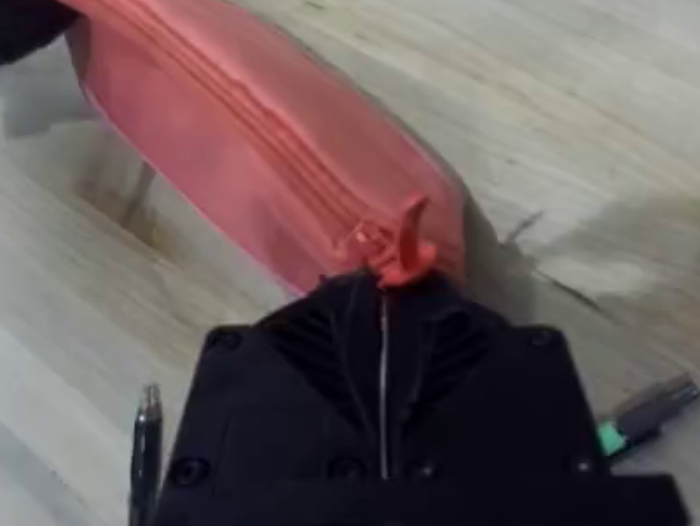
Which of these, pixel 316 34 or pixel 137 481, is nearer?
pixel 316 34

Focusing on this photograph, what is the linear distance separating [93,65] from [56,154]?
9.5cm

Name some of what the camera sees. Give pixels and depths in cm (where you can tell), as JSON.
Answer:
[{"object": "red pull cord", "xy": [395, 249]}, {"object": "black pen", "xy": [144, 465], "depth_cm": 32.9}]

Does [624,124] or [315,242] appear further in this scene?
[624,124]

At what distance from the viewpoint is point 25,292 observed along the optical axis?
372mm

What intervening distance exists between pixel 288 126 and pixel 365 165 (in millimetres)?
29

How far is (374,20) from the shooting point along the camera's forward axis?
0.290m

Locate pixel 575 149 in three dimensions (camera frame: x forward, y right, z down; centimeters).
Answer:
(25.5, 9.2, -4.6)

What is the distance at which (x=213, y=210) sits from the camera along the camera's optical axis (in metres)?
0.264

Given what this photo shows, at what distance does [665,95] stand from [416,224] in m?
0.116

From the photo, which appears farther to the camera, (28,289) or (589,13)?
(28,289)

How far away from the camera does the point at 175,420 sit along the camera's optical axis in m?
0.331

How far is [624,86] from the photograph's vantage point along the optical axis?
0.248 m

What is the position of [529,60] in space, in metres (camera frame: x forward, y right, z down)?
(0.262, 0.075, -0.085)

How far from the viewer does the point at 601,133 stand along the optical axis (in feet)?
0.825

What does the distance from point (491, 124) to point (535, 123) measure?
0.060 feet

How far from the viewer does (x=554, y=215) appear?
0.259 metres

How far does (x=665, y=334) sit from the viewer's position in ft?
0.794
